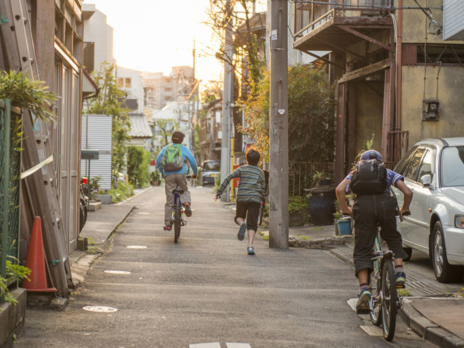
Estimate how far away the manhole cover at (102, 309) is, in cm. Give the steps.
Edges: (82, 308), (118, 310)
Physical span ≈ 36.8 cm
Span in the image = √((118 - 82)² + (310 - 308)²) = 36 px
Focal length ≈ 730 px
Distance from the camera = focal length × physical span / span in the image = 730 × 36.8 / 36 = 746.2 cm
